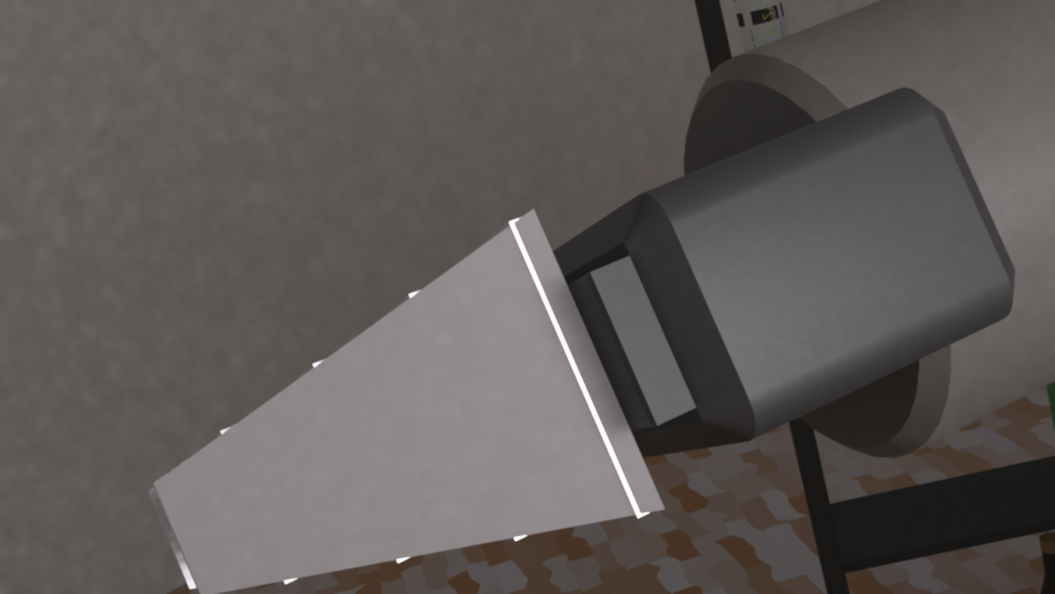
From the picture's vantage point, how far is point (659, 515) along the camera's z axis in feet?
9.677

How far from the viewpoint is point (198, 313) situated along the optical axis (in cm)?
324.6

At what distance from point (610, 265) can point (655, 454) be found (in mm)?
39

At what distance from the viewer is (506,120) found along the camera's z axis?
379.6 cm

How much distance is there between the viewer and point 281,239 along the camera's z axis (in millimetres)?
3376

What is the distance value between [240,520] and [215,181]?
316.5 cm

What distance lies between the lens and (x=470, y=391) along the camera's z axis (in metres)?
0.172

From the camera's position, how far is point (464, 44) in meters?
3.703

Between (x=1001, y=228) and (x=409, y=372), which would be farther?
(x=1001, y=228)

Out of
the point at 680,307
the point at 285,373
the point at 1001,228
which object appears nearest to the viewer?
the point at 680,307

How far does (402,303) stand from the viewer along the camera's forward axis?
6.80 inches

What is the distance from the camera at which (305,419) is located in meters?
0.176

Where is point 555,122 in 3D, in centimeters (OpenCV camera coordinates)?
(7.4, -45.8, 390.6)

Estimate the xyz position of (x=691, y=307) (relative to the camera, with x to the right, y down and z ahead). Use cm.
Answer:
(1.8, 0.1, 16.2)

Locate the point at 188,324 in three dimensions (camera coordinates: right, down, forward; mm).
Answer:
(-736, 60, 3231)

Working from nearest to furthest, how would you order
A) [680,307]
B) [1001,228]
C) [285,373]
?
[680,307] → [1001,228] → [285,373]

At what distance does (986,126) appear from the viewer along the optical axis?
0.666 ft

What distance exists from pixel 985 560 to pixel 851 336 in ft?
7.969

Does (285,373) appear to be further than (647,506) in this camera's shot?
Yes

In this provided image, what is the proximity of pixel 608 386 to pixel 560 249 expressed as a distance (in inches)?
1.27

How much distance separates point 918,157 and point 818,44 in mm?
48

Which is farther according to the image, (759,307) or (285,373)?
(285,373)

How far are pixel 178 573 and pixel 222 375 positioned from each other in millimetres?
438
